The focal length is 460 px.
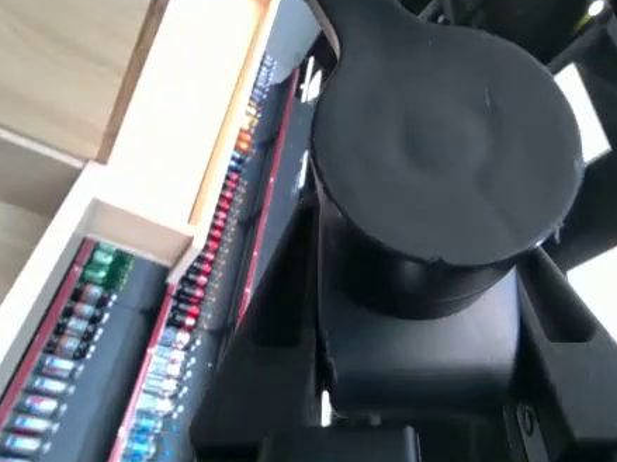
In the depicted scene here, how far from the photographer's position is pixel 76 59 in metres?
0.576

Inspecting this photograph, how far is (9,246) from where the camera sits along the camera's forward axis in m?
0.732

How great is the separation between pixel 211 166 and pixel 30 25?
0.411 m

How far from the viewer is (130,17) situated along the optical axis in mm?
531

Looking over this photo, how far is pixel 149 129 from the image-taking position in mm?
987

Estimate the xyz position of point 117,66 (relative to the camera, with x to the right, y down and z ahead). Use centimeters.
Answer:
(-23.2, -20.2, 58.0)

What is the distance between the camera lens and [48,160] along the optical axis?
69.4 cm

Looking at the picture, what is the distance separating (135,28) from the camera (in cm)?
54.1

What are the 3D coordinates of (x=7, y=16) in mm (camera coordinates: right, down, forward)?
(-335, -241, 542)

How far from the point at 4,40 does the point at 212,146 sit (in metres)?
0.447

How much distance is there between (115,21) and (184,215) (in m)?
0.439

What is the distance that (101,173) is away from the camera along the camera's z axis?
2.252 ft

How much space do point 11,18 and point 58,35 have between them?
4.7 centimetres

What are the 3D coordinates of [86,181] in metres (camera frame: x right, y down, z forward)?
(-0.308, -0.069, 0.668)

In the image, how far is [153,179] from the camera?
0.954 meters

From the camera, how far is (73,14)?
1.750 ft

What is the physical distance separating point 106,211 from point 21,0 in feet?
1.165
